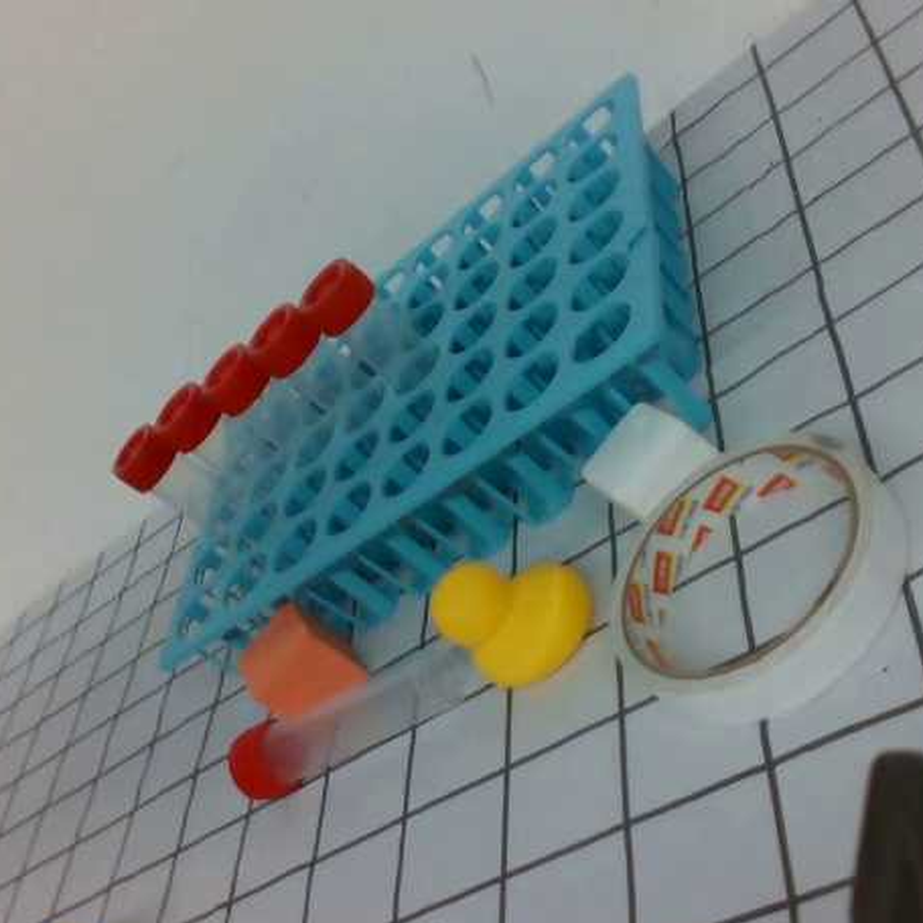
Prompt: For the orange block at pixel (299, 664) and the tape roll to be equally far from the camera by moving only the tape roll, should the tape roll go toward the camera or away from the camera?
Response: away from the camera

Prompt: If a claw at its widest opening fit the tape roll with no room to spare, could it pick up the orange block at pixel (299, 664)?
Response: yes

Prompt: If the arm's fingers were set just wide enough for the tape roll, would they be too narrow for the orange block at pixel (299, 664)?
Response: no

Prompt: After spinning the image a full circle, would the tape roll lie left or right of centre?
Response: right

Prompt: Counting objects from the left edge of the photo, would the orange block at pixel (299, 664) be counted before the tape roll?
Response: yes

